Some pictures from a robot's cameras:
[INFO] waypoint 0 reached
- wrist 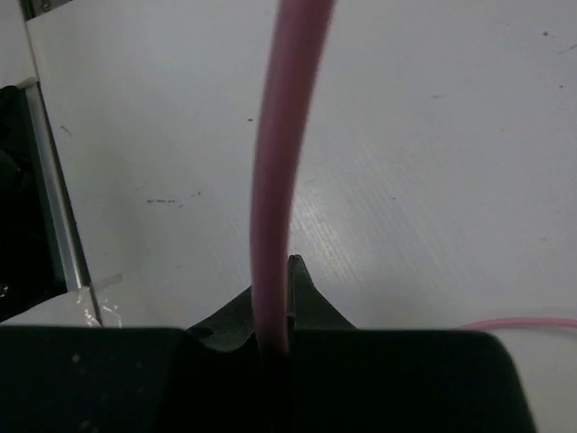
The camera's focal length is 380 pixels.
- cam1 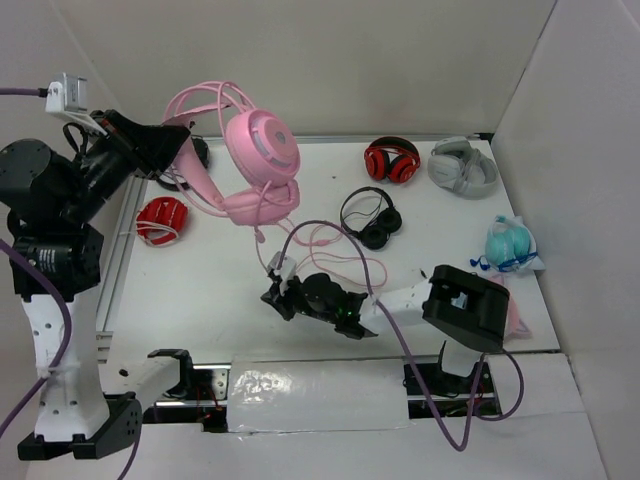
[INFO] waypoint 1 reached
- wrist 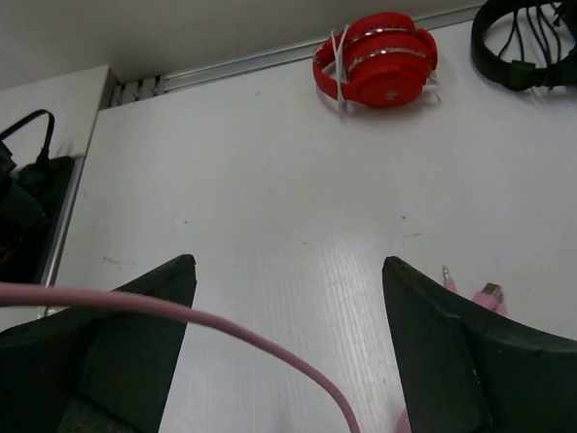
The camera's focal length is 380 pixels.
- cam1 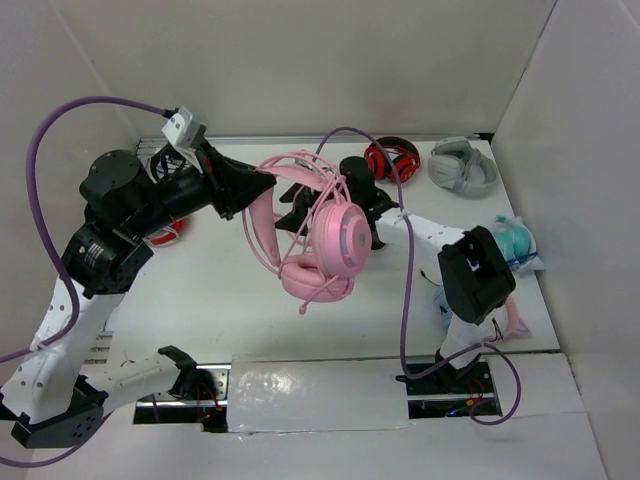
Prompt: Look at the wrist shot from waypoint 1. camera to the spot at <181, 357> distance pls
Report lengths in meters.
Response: around 0.338 metres

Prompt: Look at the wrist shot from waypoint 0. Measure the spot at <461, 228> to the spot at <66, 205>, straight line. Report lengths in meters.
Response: around 0.274 metres

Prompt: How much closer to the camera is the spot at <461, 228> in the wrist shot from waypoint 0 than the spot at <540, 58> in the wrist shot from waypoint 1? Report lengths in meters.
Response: 0.205 metres

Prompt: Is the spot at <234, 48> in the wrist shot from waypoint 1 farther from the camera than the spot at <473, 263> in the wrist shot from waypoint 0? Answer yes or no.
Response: yes

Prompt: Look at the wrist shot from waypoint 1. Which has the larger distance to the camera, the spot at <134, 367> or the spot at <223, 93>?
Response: the spot at <223, 93>

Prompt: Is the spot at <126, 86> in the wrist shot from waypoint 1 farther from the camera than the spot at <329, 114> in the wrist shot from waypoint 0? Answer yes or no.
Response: yes

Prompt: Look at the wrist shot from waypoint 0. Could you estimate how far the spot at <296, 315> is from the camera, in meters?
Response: around 0.086 metres

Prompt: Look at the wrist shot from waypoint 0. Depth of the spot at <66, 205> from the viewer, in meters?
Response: around 0.284 metres

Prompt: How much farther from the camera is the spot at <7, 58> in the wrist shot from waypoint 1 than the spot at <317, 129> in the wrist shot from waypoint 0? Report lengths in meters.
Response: 0.327 metres

